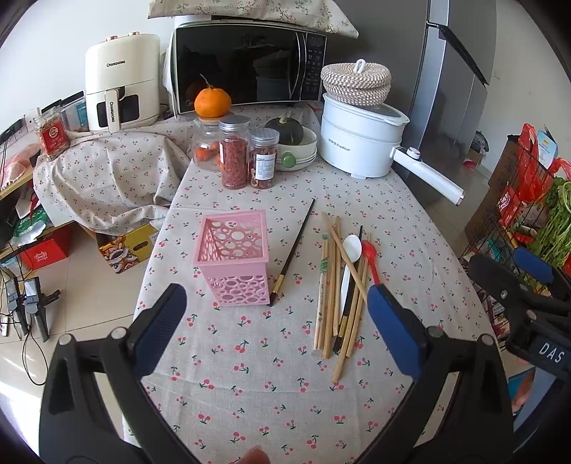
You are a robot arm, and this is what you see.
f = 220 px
What's the depth of the back stand spice jars at (234, 154) in this frame? I need it in inches. 15.7 in
Locate the red spoon and estimate the distance from the camera (inches). (371, 259), 13.3 in
How far would I have to move to get from the single black chopstick at (290, 255) to pixel (258, 321) in a straight line? I need it in inches. 4.6 in
what is distance of pixel (323, 337) to the camera
I need it in inches. 9.7 in
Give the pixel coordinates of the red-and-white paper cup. not found
Give a pixel on the microwave, and its distance along the optical axis in inches. (246, 68), 19.0 in
